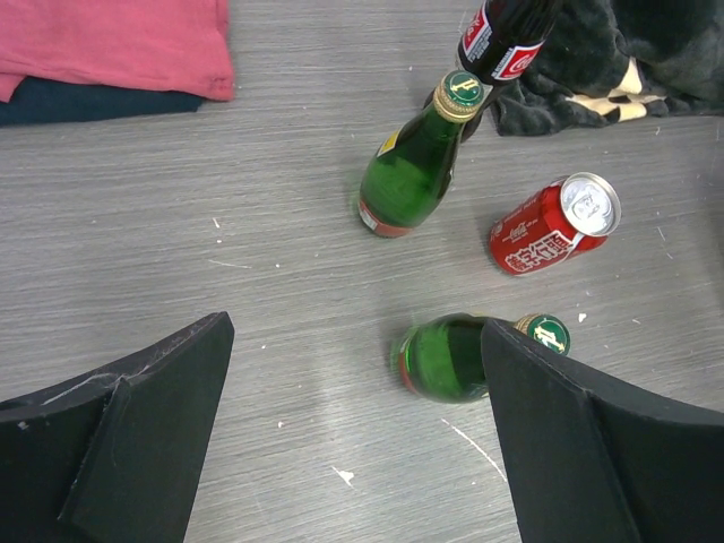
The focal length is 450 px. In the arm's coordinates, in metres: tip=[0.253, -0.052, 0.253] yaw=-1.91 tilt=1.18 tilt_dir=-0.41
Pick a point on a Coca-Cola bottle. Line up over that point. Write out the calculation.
Coca-Cola bottle: pixel (501, 42)
Where the gripper would land: (305, 372)
Gap right in the image ≈ 0.127 m
Gap up in the image ≈ 0.239 m
Image right, in the arm's axes = (cos(yaw), sin(yaw)) = (cos(-1.91), sin(-1.91)) = (-0.333, -0.943)
Image up, in the arm's axes = (-sin(yaw), cos(yaw)) = (0.943, -0.333)
Move = gap right * image right + gap up * image up = 0.127 * (-0.333, -0.943) + 0.239 * (0.943, -0.333) = (0.183, -0.199) m
Goal = tip + move = (0.253, -0.052) + (0.183, -0.199) = (0.436, -0.251) m
Distance to move = sqrt(0.183^2 + (-0.199)^2) = 0.270 m
Lined up already (within 0.02 m)? 0.270 >= 0.02, so no
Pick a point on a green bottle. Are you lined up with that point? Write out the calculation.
Green bottle: pixel (408, 175)
Where the gripper would land: (305, 372)
Gap right in the image ≈ 0.062 m
Gap up in the image ≈ 0.136 m
Image right, in the arm's axes = (cos(yaw), sin(yaw)) = (cos(-1.91), sin(-1.91)) = (-0.333, -0.943)
Image up, in the arm's axes = (-sin(yaw), cos(yaw)) = (0.943, -0.333)
Move = gap right * image right + gap up * image up = 0.062 * (-0.333, -0.943) + 0.136 * (0.943, -0.333) = (0.108, -0.104) m
Goal = tip + move = (0.253, -0.052) + (0.108, -0.104) = (0.361, -0.156) m
Distance to move = sqrt(0.108^2 + (-0.104)^2) = 0.150 m
Lined up (within 0.02 m)? 0.150 >= 0.02, so no
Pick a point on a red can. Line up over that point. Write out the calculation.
Red can: pixel (569, 220)
Where the gripper would land: (305, 372)
Gap right in the image ≈ 0.190 m
Gap up in the image ≈ 0.111 m
Image right, in the arm's axes = (cos(yaw), sin(yaw)) = (cos(-1.91), sin(-1.91)) = (-0.333, -0.943)
Image up, in the arm's axes = (-sin(yaw), cos(yaw)) = (0.943, -0.333)
Move = gap right * image right + gap up * image up = 0.190 * (-0.333, -0.943) + 0.111 * (0.943, -0.333) = (0.041, -0.216) m
Goal = tip + move = (0.253, -0.052) + (0.041, -0.216) = (0.294, -0.268) m
Distance to move = sqrt(0.041^2 + (-0.216)^2) = 0.220 m
Lined up already (within 0.02 m)? 0.220 >= 0.02, so no
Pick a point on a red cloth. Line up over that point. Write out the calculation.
Red cloth: pixel (129, 44)
Where the gripper would land: (305, 372)
Gap right in the image ≈ -0.169 m
Gap up in the image ≈ 0.270 m
Image right, in the arm's axes = (cos(yaw), sin(yaw)) = (cos(-1.91), sin(-1.91)) = (-0.333, -0.943)
Image up, in the arm's axes = (-sin(yaw), cos(yaw)) = (0.943, -0.333)
Move = gap right * image right + gap up * image up = -0.169 * (-0.333, -0.943) + 0.270 * (0.943, -0.333) = (0.311, 0.069) m
Goal = tip + move = (0.253, -0.052) + (0.311, 0.069) = (0.564, 0.017) m
Distance to move = sqrt(0.311^2 + 0.069^2) = 0.319 m
Lined up already (within 0.02 m)? 0.319 >= 0.02, so no
